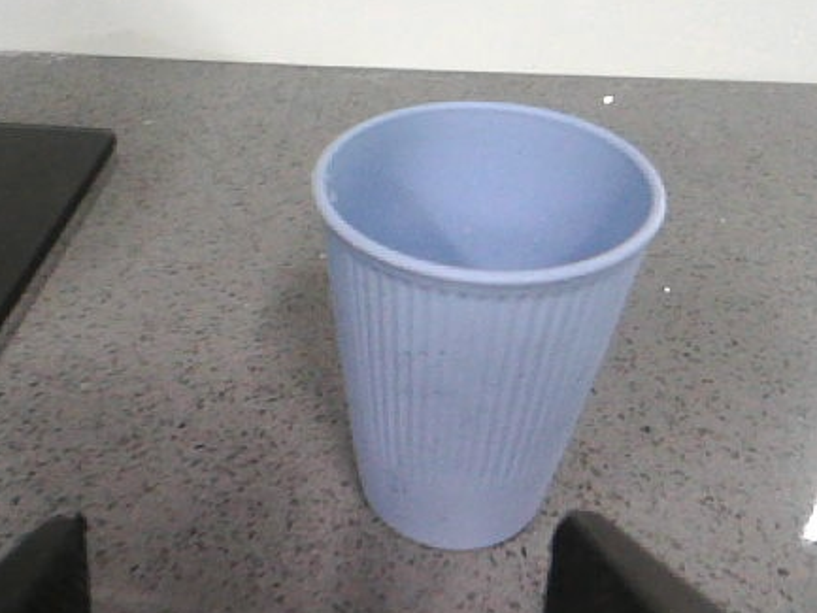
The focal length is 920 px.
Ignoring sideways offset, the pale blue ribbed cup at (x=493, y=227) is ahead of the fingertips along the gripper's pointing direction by 15.6 centimeters.
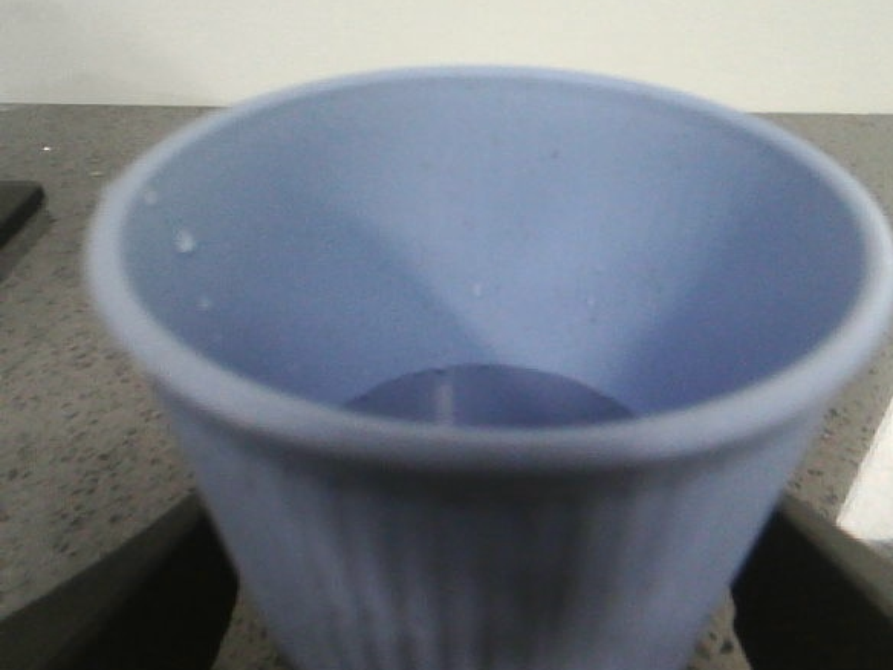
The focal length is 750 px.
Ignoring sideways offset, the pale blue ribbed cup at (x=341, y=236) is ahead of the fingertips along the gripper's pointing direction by 1.6 centimeters.
